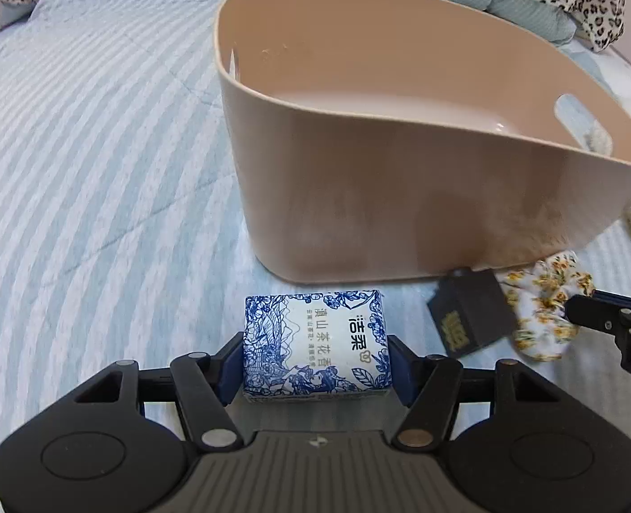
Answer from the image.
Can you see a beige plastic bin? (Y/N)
Y
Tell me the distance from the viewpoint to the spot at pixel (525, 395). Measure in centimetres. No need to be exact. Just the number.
8
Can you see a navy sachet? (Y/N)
N
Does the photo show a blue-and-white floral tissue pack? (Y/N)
Y
